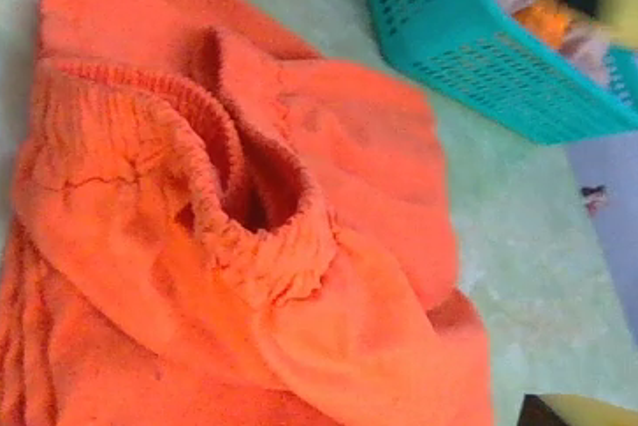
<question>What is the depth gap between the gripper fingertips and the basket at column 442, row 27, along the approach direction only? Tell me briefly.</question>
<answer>42 cm or so.</answer>
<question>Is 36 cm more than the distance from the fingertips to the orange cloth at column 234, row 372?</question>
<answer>yes</answer>
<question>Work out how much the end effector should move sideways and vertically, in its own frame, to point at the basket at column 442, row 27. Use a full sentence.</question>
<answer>It's 13 cm to the right and 8 cm down in the gripper's frame.</answer>
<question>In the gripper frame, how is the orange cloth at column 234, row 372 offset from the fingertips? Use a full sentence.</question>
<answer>It's 1 cm to the left, 13 cm down and 13 cm forward in the gripper's frame.</answer>
